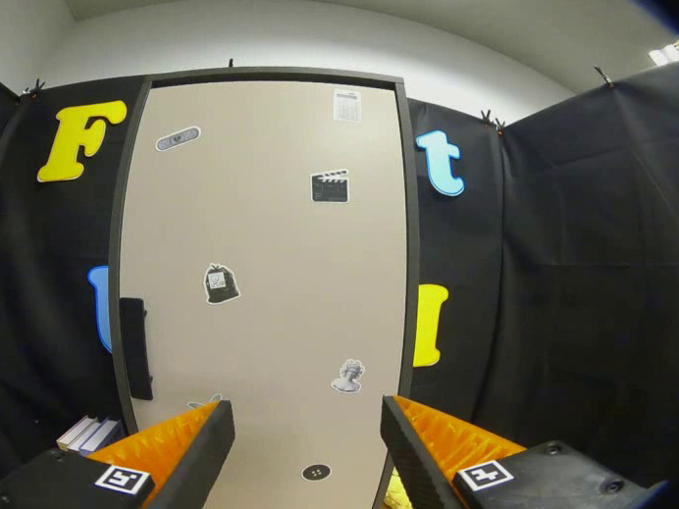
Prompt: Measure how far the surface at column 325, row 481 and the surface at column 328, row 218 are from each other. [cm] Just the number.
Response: 44.7

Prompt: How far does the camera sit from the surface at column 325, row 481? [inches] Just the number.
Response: 14.7

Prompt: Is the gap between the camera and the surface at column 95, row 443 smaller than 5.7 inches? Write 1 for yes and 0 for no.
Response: 0

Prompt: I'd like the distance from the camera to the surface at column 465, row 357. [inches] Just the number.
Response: 41.8

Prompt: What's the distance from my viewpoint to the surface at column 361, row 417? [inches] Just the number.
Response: 15.3

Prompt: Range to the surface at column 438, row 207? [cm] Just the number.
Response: 106.1

